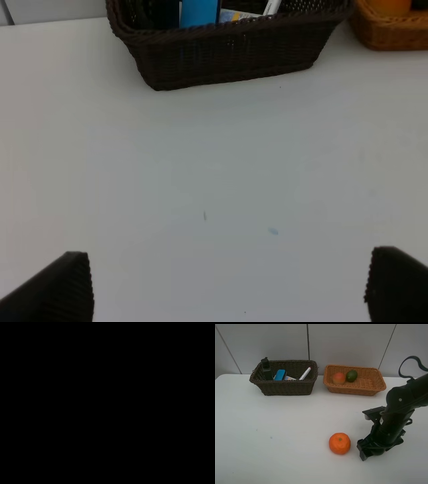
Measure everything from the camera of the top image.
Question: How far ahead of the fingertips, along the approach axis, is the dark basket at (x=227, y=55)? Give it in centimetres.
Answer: 37.5

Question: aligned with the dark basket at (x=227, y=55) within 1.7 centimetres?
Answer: nope

